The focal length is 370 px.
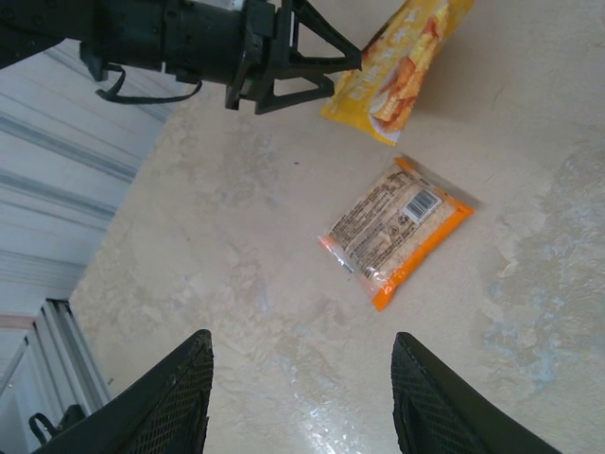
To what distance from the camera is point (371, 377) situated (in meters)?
0.28

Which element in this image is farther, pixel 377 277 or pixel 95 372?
pixel 95 372

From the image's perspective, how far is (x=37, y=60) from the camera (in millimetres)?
475

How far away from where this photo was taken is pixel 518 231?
246 millimetres

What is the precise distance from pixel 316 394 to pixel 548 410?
0.16 metres

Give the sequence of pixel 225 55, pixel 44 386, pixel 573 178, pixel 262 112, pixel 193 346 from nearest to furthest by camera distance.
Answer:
pixel 193 346 < pixel 573 178 < pixel 225 55 < pixel 262 112 < pixel 44 386

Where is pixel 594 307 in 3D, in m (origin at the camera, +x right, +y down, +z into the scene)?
(0.170, 0.048, 0.213)

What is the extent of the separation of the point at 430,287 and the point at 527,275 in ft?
0.20

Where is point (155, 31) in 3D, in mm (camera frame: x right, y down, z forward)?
(-105, -139, 267)

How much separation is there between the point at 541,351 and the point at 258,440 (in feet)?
0.75

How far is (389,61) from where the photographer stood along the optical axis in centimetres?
29.9

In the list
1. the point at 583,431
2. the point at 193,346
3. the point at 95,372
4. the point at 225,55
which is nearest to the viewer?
the point at 193,346

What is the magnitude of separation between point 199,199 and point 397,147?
0.816ft

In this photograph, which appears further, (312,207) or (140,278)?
(140,278)

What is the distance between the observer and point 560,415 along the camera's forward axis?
8.23 inches

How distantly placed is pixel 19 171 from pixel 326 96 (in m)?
0.45

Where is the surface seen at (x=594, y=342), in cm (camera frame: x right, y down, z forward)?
(16.6, 6.7, 20.9)

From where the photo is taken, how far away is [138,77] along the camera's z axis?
1.842 feet

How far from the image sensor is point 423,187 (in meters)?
0.28

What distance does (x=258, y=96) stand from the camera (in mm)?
318

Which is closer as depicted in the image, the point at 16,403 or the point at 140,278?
the point at 140,278

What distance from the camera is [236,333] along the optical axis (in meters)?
0.36

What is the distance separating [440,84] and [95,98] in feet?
1.57
